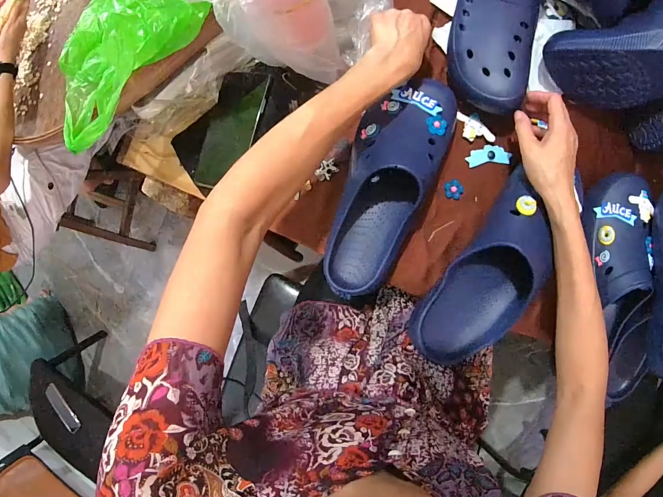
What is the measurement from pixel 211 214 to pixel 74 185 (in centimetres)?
70.4

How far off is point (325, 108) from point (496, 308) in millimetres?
312

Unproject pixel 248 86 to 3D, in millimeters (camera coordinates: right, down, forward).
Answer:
(-131, -250, 504)

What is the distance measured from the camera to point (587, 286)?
0.307 m

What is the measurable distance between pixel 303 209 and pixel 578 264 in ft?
1.121

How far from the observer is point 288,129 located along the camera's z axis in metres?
0.304

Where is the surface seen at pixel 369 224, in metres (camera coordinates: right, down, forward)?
(0.046, -0.029, 0.429)

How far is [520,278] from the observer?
406mm

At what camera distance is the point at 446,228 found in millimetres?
441

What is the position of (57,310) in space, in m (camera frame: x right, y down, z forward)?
(-1.323, 0.344, 1.340)

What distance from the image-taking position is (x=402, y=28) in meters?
0.332

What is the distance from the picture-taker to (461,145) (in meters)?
0.432

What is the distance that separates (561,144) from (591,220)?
0.449 ft

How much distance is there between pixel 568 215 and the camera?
31.1 cm

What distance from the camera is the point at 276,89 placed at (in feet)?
1.413

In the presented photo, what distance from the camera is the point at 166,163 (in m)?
0.483

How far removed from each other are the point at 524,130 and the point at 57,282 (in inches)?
75.00
